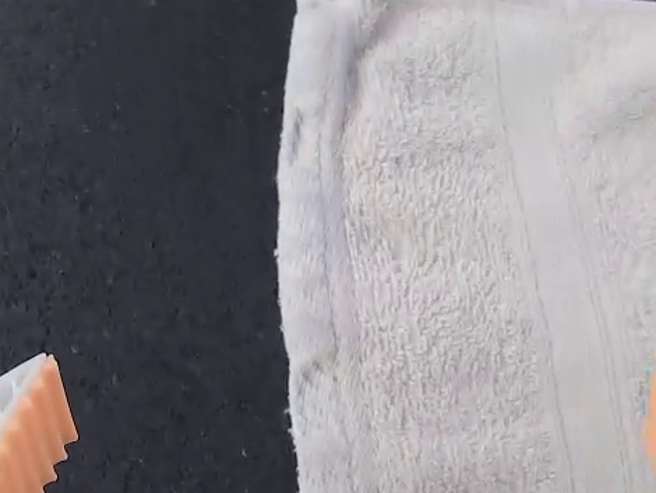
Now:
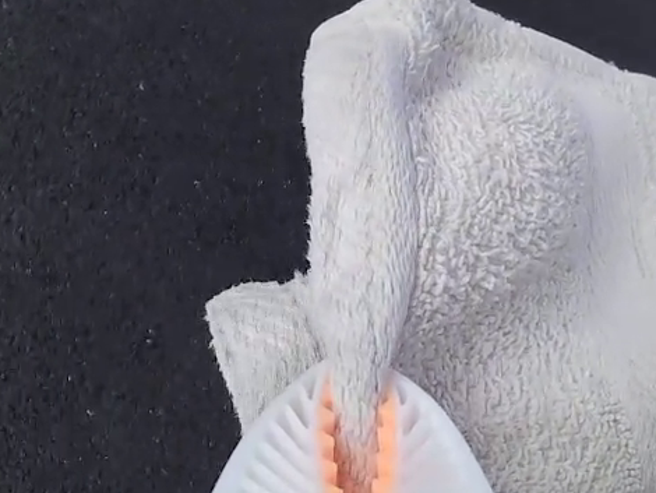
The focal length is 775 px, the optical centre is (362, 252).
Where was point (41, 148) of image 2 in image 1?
out of view
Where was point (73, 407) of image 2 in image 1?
out of view
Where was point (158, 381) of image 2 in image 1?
out of view
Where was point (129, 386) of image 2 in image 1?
out of view
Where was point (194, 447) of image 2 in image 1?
out of view
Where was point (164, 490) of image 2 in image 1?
out of view
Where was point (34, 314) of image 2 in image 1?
out of view
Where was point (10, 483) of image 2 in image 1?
out of view
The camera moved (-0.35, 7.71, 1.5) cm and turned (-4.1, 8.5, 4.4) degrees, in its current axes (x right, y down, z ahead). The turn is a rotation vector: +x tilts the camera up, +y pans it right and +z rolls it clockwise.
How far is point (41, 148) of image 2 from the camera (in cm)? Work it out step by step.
Same point in image 1: out of view, so can't triangulate
Estimated depth ≈ 15.8 cm
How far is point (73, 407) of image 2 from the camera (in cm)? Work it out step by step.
Same point in image 1: out of view, so can't triangulate
Estimated depth ≈ 14.2 cm
